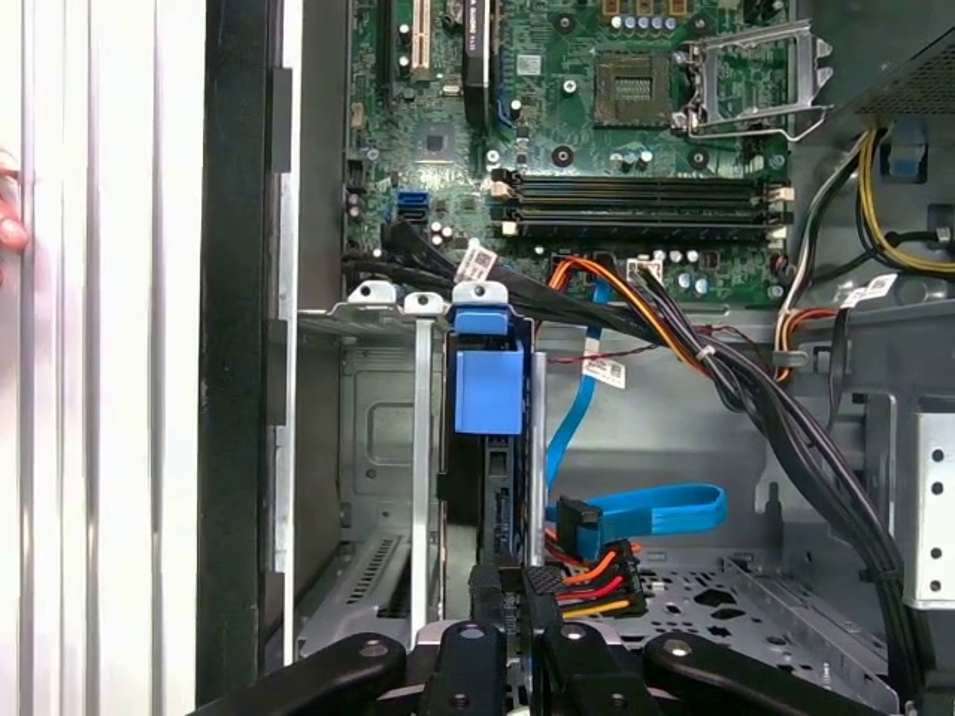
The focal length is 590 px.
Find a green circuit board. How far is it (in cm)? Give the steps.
Position in the image: (412, 140)
Edge pixels: (349, 139), (787, 155)
Size in the image = √((787 − 349)² + (155 − 139)²) = 438 px
True size ≈ 24.6 cm
Distance = focal length × true size ÷ size in the image = 590 × 24.6 ÷ 438 = 33.1 cm
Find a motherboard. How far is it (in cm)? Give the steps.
Position in the image: (523, 127)
Edge pixels: (348, 149), (789, 153)
Size in the image = √((789 − 348)² + (153 − 149)²) = 441 px
True size ≈ 24.6 cm
Distance = focal length × true size ÷ size in the image = 590 × 24.6 ÷ 441 = 32.9 cm
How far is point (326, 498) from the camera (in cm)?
30.2
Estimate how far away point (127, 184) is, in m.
0.354
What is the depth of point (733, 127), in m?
0.327
